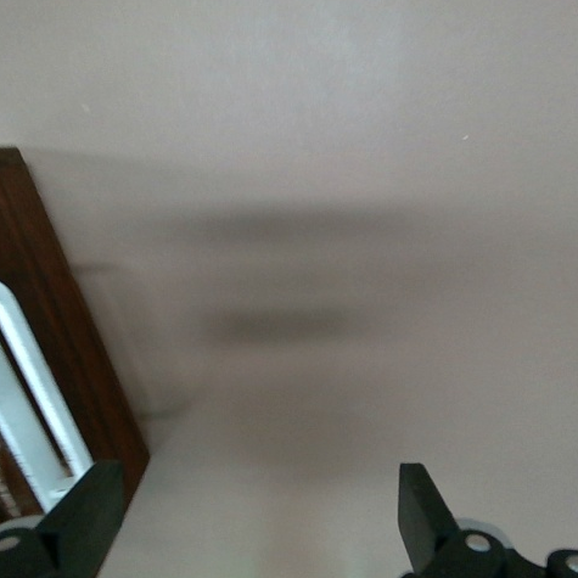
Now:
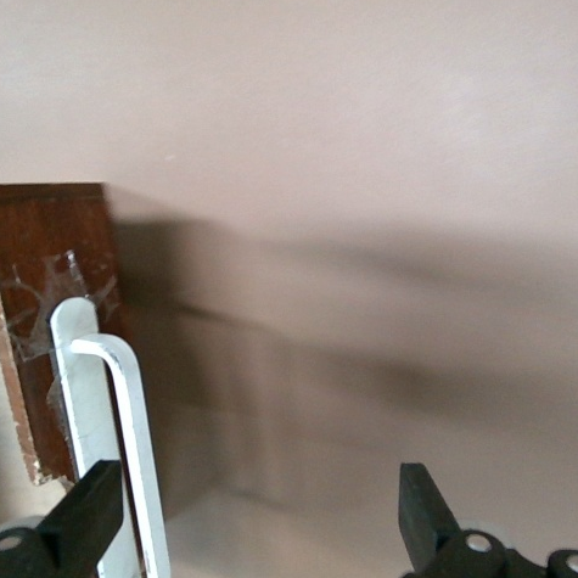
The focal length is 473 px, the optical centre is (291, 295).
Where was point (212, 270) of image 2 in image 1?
[149, 206]
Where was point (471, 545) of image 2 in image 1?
on the gripper
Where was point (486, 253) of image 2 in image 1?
[375, 136]
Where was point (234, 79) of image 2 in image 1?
[134, 24]
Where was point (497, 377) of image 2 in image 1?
[402, 233]
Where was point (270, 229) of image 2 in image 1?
[197, 155]
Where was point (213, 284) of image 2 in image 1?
[153, 218]
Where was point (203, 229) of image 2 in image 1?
[133, 169]
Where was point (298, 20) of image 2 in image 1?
out of view
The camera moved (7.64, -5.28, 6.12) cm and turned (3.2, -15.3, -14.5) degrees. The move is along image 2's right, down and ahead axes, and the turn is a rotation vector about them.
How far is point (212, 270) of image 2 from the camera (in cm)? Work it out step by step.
In image 1: (149, 206)
Lens distortion: small
Without the rotation = (149, 206) rotated by (-3.2, 15.3, 14.5) degrees = (301, 220)
Parallax in x = 301 − 212 = 89 px
Pixels from centre = 301 − 291 = 10 px
Depth = (focal length × move right − pixels from centre × move ahead) ÷ parallax = (473 × 7.64 − 10 × 6.12) ÷ 89 = (3613.72 − 61.2) ÷ 89 = 3552.52 ÷ 89 = 39.9 cm
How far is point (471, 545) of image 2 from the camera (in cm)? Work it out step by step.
In image 1: it moves with the camera, so can't triangulate
Estimated depth ≈ 10.2 cm
